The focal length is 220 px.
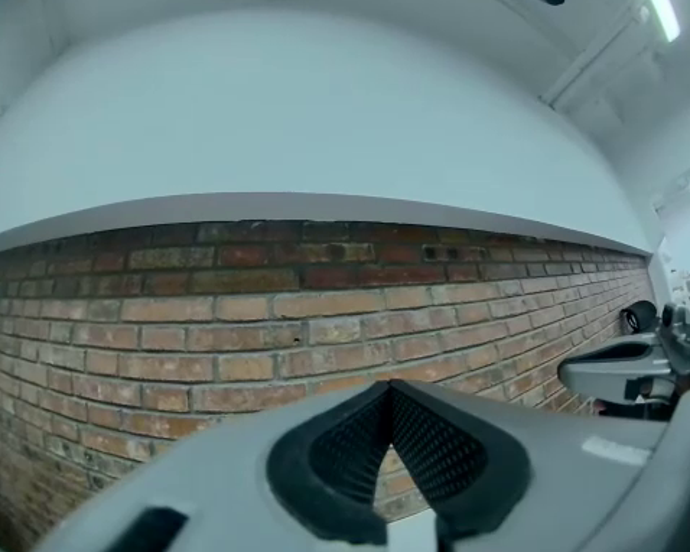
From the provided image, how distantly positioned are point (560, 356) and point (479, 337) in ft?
1.327

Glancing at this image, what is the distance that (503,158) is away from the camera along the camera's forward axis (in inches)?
21.40

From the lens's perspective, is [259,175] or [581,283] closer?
[259,175]

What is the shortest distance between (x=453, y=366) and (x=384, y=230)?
1.243 feet

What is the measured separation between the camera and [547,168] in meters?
0.620

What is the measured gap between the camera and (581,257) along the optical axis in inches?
27.09

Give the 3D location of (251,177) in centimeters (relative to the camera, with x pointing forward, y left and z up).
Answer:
(36.5, 16.9, 17.5)

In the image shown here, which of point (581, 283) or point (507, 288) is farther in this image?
point (581, 283)

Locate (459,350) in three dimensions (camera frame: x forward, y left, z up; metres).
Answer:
(0.471, -0.277, -0.185)

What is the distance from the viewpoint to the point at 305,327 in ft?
1.444

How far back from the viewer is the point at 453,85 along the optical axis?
2.145ft

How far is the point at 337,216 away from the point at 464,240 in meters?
0.383

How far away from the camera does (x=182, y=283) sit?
0.427 m

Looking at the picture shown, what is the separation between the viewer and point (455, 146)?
50.0 centimetres

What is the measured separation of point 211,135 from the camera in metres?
0.383

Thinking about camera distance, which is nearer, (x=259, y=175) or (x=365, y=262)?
(x=259, y=175)

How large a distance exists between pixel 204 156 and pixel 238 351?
380 millimetres

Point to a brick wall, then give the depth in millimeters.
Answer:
[204,331], 407 millimeters
